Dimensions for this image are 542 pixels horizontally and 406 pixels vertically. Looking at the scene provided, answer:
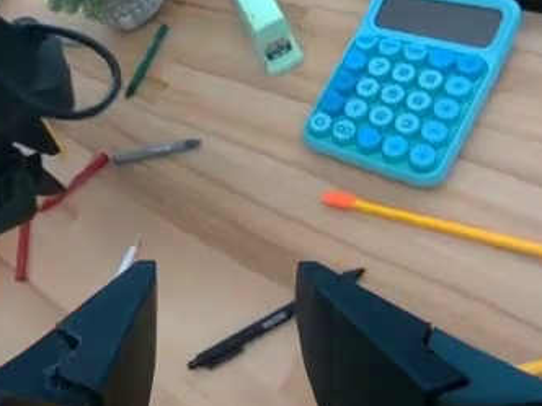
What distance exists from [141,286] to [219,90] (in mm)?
419

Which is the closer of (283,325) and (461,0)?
(283,325)

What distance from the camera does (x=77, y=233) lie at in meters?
0.470

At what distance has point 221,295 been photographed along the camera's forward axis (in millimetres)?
411

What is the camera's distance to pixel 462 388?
6.4 centimetres

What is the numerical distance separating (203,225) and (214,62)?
167mm

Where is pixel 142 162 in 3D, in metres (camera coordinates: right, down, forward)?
(-0.120, -0.038, 0.481)

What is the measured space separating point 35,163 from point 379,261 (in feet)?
0.867

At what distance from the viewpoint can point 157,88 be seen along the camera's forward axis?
0.511 meters

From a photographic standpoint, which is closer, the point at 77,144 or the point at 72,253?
the point at 72,253

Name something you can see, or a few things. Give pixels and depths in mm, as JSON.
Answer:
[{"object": "black pen", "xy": [244, 335], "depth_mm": 389}]

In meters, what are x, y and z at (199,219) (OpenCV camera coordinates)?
(-0.061, 0.014, 0.442)

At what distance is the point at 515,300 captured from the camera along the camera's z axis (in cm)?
36.0

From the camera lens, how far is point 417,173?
389mm

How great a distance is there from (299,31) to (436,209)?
0.207m

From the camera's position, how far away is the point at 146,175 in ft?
1.557

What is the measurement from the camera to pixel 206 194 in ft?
1.475

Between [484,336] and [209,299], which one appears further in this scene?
[209,299]
